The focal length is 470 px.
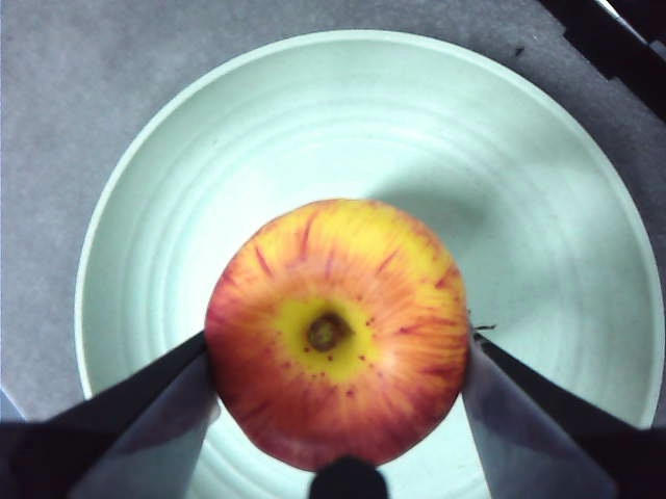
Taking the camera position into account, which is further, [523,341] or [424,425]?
[523,341]

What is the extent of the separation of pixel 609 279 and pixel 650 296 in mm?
13

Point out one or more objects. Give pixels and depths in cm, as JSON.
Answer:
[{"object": "green plate", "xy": [333, 136], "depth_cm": 18.4}, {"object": "apple", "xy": [338, 333], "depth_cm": 11.0}]

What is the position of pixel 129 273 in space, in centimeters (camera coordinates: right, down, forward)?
(-8.6, 1.1, 19.2)

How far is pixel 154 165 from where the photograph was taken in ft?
0.593

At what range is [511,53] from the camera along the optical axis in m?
0.173

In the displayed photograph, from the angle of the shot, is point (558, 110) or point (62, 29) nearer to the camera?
point (558, 110)

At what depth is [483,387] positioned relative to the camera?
0.109 m

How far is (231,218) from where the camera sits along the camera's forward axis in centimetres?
19.3

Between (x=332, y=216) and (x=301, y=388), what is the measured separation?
0.041 meters

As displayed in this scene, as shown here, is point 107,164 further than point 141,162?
Yes

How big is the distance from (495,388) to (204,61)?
0.168 metres

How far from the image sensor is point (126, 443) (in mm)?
78

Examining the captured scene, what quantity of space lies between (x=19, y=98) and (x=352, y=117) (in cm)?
15.2

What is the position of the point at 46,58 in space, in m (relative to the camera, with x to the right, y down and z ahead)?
(-0.130, -0.084, 0.207)

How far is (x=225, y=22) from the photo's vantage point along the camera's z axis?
0.633 ft

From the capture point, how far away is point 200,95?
17.1 cm

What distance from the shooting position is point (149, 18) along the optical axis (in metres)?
0.198
